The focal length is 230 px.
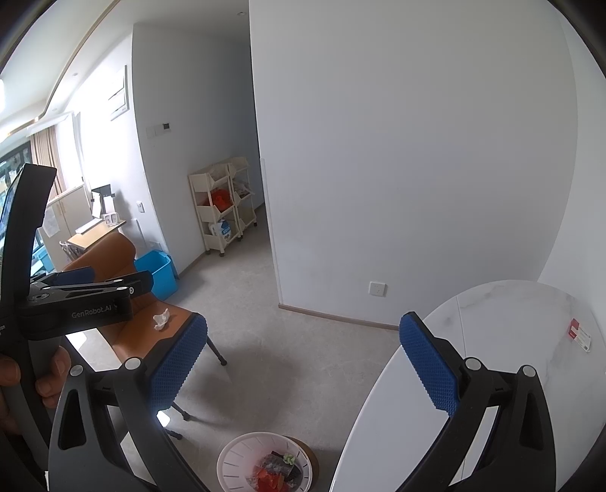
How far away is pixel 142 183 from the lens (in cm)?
148.2

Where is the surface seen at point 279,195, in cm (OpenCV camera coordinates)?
(-11.7, -26.4, 114.3)

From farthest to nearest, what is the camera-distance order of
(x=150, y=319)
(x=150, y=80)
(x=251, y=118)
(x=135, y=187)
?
(x=251, y=118) > (x=135, y=187) > (x=150, y=80) > (x=150, y=319)

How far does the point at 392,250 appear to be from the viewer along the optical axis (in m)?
1.09

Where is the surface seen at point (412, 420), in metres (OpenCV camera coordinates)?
(0.209, 0.326, 0.320)

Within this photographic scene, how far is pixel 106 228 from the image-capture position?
143.0 centimetres

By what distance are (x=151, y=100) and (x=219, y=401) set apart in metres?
2.12

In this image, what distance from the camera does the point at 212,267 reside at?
6.831ft

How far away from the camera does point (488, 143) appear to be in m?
0.65

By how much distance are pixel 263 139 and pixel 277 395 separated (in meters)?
1.29

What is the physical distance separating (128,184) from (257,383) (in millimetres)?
1853

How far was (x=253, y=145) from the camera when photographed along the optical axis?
2.72m

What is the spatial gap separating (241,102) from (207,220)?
4.771 ft

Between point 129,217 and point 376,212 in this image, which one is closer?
point 376,212

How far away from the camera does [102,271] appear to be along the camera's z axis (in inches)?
32.05

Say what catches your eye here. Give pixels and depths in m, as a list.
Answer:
- white marble table (492, 340): 0.423 m

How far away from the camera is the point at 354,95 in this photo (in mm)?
769

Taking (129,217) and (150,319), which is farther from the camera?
(129,217)
